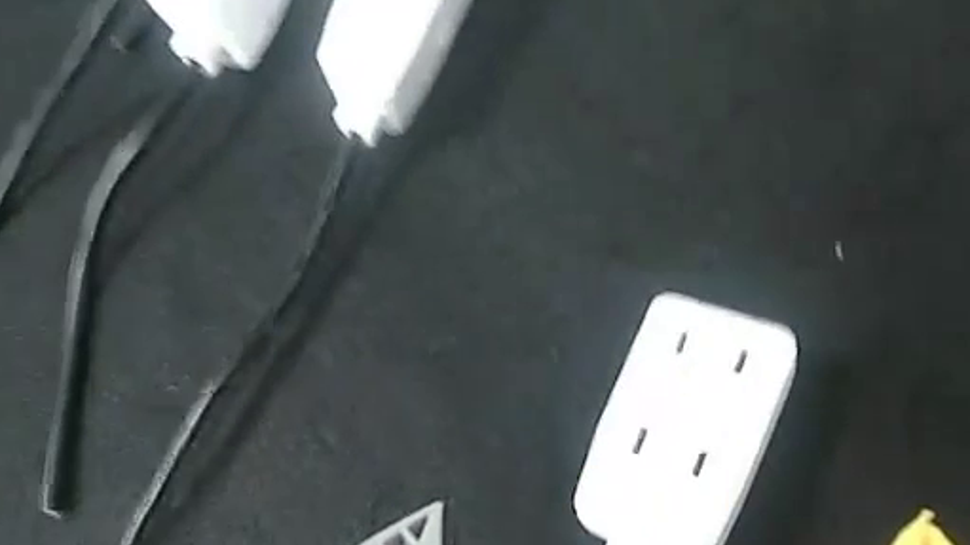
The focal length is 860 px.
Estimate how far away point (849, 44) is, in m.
0.185
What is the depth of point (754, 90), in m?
0.189
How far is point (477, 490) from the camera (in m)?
0.184
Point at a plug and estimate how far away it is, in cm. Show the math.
Location: (695, 403)
Edge pixels: (603, 415), (752, 478)
Span in the image = sqrt((752 - 603)^2 + (478 - 415)^2) = 162 px
Physical span ≈ 2.8 cm
Distance from the camera = focal length * physical span / span in the image = 860 * 2.8 / 162 = 14.9 cm
